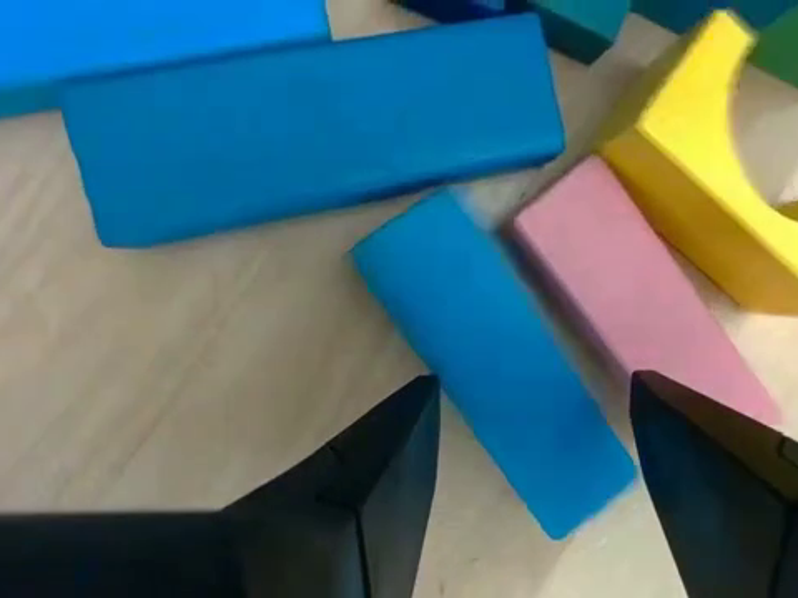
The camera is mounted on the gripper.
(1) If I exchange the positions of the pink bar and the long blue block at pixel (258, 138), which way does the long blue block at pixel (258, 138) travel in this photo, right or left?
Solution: right
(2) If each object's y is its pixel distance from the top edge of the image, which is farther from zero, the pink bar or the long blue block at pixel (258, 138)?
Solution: the pink bar
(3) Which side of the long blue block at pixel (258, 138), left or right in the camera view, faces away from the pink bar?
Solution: left
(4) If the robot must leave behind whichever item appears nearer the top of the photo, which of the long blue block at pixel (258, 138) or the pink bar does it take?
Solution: the pink bar
